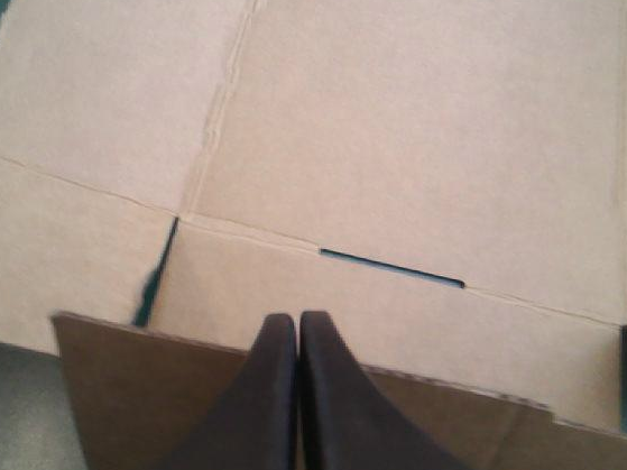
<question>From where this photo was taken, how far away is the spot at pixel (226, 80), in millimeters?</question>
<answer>254 mm.</answer>
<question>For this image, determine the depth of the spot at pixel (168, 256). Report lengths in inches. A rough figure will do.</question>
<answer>9 in.</answer>
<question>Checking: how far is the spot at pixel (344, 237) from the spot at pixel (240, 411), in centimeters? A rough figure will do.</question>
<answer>16 cm.</answer>
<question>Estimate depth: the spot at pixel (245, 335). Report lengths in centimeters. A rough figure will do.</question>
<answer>22 cm.</answer>
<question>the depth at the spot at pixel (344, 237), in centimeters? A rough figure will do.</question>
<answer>23 cm.</answer>
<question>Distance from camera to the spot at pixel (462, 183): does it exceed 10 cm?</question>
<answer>Yes.</answer>
